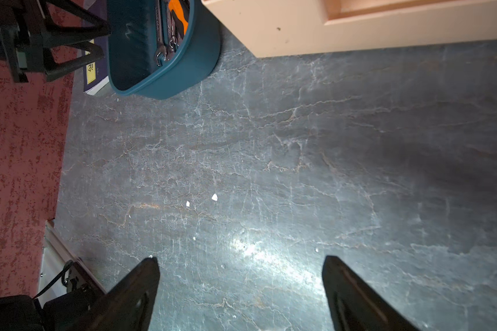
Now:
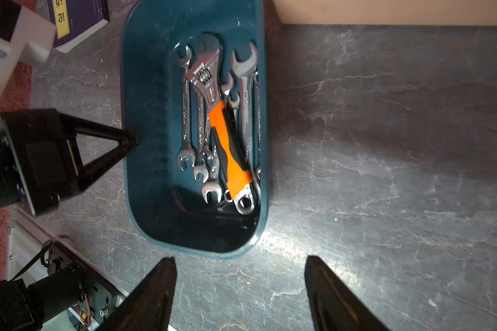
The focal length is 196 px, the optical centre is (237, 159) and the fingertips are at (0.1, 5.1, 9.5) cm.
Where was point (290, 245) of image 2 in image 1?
[273, 277]
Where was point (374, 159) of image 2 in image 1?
[351, 185]
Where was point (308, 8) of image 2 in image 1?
[272, 43]
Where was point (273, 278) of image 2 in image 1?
[258, 313]
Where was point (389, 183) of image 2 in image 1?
[369, 211]
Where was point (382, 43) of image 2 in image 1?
[350, 68]
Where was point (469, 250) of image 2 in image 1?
[469, 294]
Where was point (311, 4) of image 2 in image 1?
[274, 40]
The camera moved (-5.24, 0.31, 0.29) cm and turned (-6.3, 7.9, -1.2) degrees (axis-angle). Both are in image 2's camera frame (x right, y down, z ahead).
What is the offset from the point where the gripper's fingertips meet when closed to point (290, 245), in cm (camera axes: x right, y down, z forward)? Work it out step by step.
In image 1: (273, 277)
Lens distortion: small
Corrected for the turn = (273, 277) rotated by (6.3, -7.9, 1.2) degrees = (242, 248)
Parallax in x = 242 - 290 = -48 px
Pixels from centre = 242 - 237 = 5 px
Depth = (focal length × move right - pixels from centre × move ahead) / parallax = (196 × (-5.24) - 5 × 0.29) / (-48) = (-1027.04 - 1.45) / (-48) = -1028.49 / (-48) = 21.4 cm
Right of the camera ≈ 5.8 cm
Down from the camera ≈ 8.9 cm
Offset = (right, down, depth) - fingertips = (5.8, 8.9, 21.4) - (0.1, 5.1, 9.5) = (5.7, 3.8, 11.9) cm
Between the fingers? no
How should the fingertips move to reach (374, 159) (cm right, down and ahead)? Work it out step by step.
In image 1: (351, 185)
Lens distortion: small
Corrected for the turn = (351, 185) rotated by (6.3, -7.9, 1.2) degrees = (316, 164)
Parallax in x = 316 - 374 = -58 px
Pixels from centre = 316 - 237 = 79 px
Depth = (focal length × move right - pixels from centre × move ahead) / parallax = (196 × (-5.24) - 79 × 0.29) / (-58) = (-1027.04 - 22.91) / (-58) = -1049.95 / (-58) = 18.1 cm
Right of the camera = (x - centre x) × depth / focal length = (374 - 237) × 18.1 / 196 = 12.7 cm
Down from the camera = (y - centre y) × depth / focal length = (159 - 159) × 18.1 / 196 = 0.0 cm
Offset = (right, down, depth) - fingertips = (12.7, 0.0, 18.1) - (0.1, 5.1, 9.5) = (12.6, -5.1, 8.6) cm
Between the fingers? no
